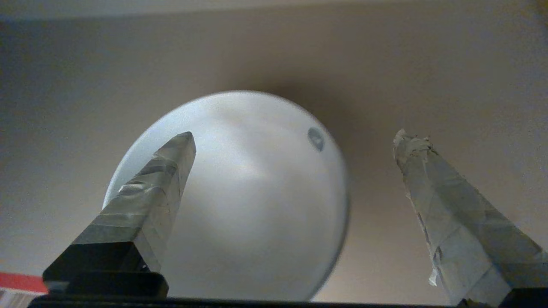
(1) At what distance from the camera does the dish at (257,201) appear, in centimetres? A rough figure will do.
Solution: 18
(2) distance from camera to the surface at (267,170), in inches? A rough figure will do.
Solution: 7
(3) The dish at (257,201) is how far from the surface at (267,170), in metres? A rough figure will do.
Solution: 0.02
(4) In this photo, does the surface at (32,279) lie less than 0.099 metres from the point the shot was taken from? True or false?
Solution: False.
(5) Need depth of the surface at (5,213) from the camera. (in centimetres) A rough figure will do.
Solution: 22
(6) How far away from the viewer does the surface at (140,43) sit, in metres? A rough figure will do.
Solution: 0.27
